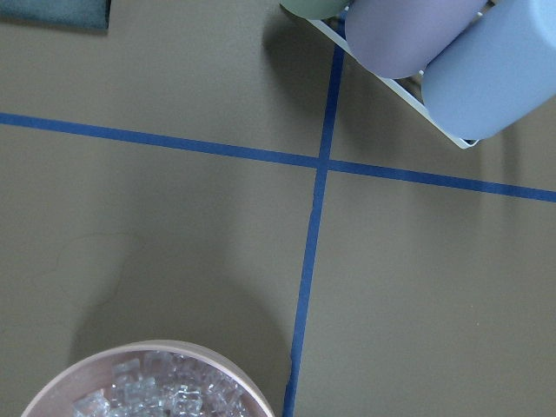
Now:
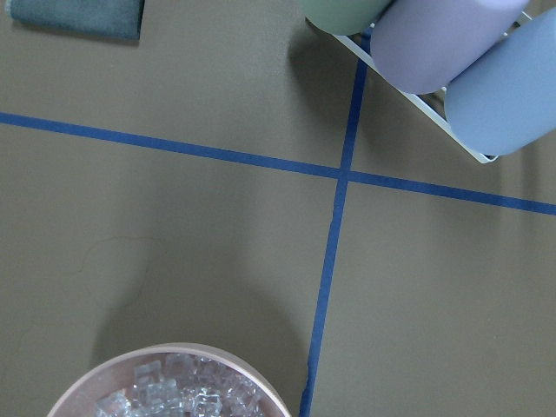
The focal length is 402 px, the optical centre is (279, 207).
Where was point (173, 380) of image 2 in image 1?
[152, 379]
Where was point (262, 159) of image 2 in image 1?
[239, 150]
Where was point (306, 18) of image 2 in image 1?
[279, 4]
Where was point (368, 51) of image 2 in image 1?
[344, 36]
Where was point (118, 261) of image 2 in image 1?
[93, 259]
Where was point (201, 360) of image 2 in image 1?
[181, 356]
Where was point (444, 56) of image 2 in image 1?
[419, 38]
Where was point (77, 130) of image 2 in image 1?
[46, 124]
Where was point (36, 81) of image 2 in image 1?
[1, 74]
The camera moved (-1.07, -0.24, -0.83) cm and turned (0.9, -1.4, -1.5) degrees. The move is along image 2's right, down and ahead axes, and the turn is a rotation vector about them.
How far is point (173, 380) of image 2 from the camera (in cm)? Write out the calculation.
Same point in image 1: (152, 379)
Lens distortion: small
Corrected for the turn = (152, 379) rotated by (-0.9, 1.4, 1.5) degrees = (157, 382)
Shift in x = 157 − 173 = -16 px
Pixels from centre = 157 − 279 = -122 px
Depth = (focal length × move right − pixels from centre × move ahead) / shift = (402 × (-1.07) − (-122) × (-0.83)) / (-16) = (-430.14 − 101.26) / (-16) = -531.4 / (-16) = 33.2 cm
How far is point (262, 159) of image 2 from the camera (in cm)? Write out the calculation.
Same point in image 1: (239, 150)
Lens distortion: small
Corrected for the turn = (239, 150) rotated by (-0.9, 1.4, 1.5) degrees = (250, 156)
Shift in x = 250 − 262 = -12 px
Pixels from centre = 250 − 279 = -29 px
Depth = (focal length × move right − pixels from centre × move ahead) / shift = (402 × (-1.07) − (-29) × (-0.83)) / (-12) = (-430.14 − 24.07) / (-12) = -454.21 / (-12) = 37.9 cm
